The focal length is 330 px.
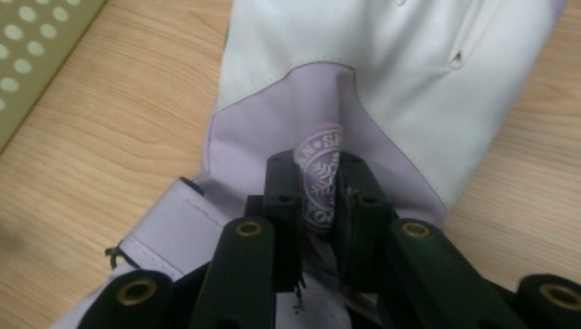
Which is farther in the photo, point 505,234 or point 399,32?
point 505,234

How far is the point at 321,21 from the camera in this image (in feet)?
0.31

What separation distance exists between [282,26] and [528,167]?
5.17 inches

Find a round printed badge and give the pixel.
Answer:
[321, 182]

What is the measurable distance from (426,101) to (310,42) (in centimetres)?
4.5

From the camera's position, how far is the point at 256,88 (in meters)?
0.10

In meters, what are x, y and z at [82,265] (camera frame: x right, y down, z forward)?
(-0.117, 0.057, 0.178)

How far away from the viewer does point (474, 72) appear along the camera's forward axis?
10.5 centimetres

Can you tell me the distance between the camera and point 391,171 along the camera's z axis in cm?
11.7

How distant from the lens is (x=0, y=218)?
0.20 metres

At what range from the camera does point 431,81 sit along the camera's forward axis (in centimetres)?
10.9

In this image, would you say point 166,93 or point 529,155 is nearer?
point 529,155

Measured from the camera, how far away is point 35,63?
8.53 inches

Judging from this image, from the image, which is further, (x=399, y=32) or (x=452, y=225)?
(x=452, y=225)

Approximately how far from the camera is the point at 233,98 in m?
0.11

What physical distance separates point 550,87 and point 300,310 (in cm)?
16.5

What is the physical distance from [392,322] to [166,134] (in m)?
0.17

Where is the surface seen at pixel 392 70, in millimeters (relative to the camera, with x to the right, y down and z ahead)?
(33, -31, 107)
